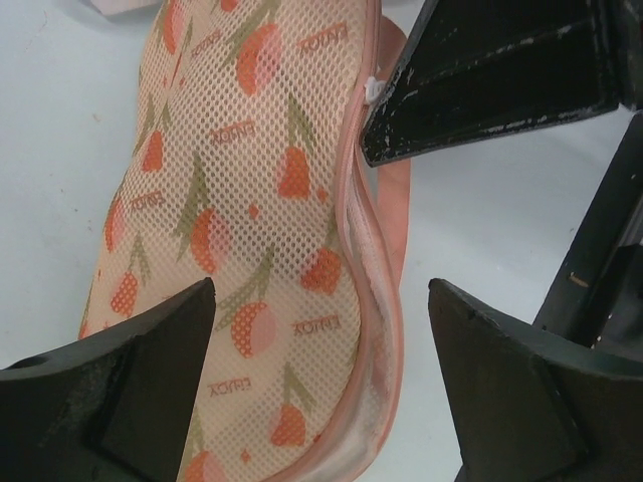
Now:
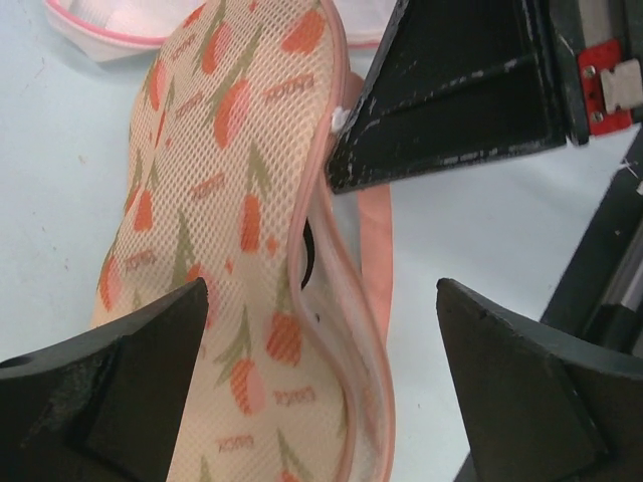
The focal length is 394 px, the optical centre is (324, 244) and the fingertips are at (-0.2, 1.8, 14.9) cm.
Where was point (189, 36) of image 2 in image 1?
out of view
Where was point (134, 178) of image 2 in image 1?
[145, 123]
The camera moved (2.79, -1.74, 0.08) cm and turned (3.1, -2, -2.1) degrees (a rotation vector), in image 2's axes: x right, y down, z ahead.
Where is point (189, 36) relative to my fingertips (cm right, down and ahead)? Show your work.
Match in image 1: out of view, so can't triangulate
Estimated depth ≈ 21.4 cm
Right of the camera ≈ -7.5 cm
Down from the camera ≈ -11.4 cm
Offset = (right, down, depth) - fingertips = (-7.5, -11.4, 21.4) - (-0.2, 1.8, 14.9) = (-7.3, -13.2, 6.5) cm
If I closed now, would that point be between the fingertips? no
